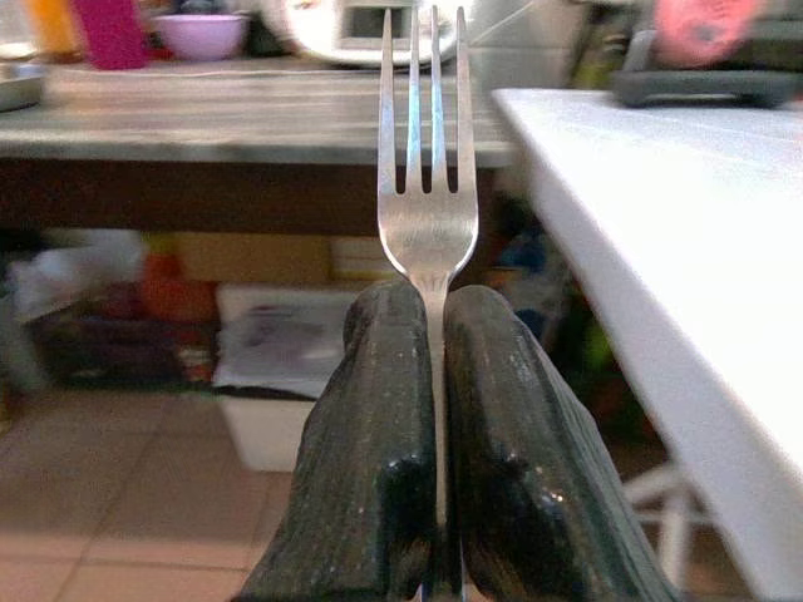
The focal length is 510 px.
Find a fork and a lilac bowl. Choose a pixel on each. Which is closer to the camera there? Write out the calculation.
Fork: pixel (428, 228), depth ≈ 11.5 cm
Lilac bowl: pixel (193, 36), depth ≈ 82.8 cm
Depths: 11.5 < 82.8
Closer to the camera: fork
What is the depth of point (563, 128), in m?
0.493
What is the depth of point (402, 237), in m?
0.115
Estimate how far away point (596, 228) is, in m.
0.293
